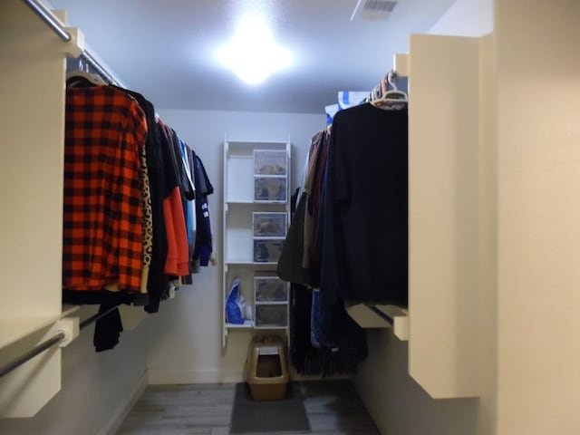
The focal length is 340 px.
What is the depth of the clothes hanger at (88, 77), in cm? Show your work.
Opposite edges: (66, 77), (108, 84)
Actual size: about 15.9 cm
Size in the image = sqrt((108 - 66)^2 + (84 - 77)^2) = 43 px
Distance from the camera = focal length * actual size / size in the image = 340 * 15.9 / 43 = 125.7 cm
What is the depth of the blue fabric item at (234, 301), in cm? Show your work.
Opposite edges: (235, 278), (237, 324)
Actual size: about 36.8 cm
Size in the image = sqrt((237 - 235)^2 + (324 - 278)^2) = 46 px
Distance from the camera = focal length * actual size / size in the image = 340 * 36.8 / 46 = 272.0 cm
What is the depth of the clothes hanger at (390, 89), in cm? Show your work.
Opposite edges: (393, 69), (393, 110)
Actual size: about 16.7 cm
Size in the image = 110 - 69 = 41 px
Distance from the camera = focal length * actual size / size in the image = 340 * 16.7 / 41 = 138.5 cm
